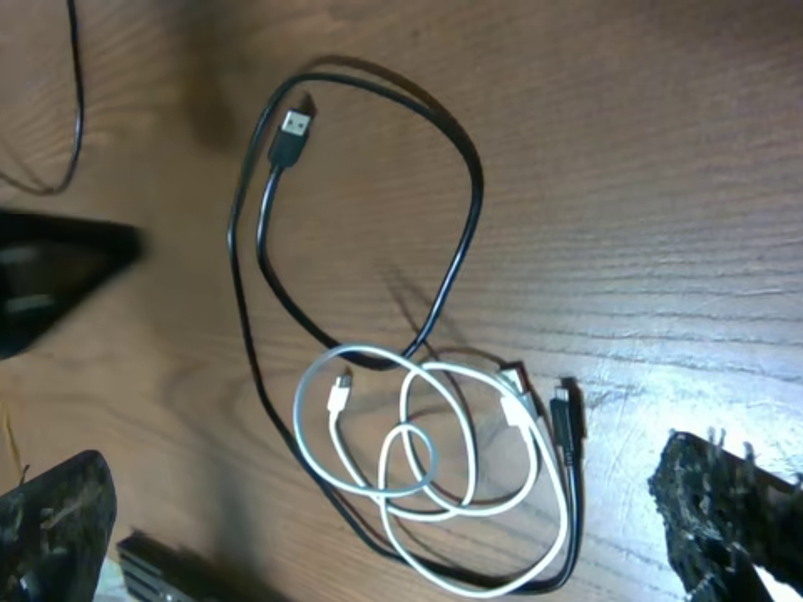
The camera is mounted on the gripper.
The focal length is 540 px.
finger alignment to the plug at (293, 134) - Left by 1.7 in and up by 1.2 in
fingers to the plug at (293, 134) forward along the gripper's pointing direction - 9.0 in
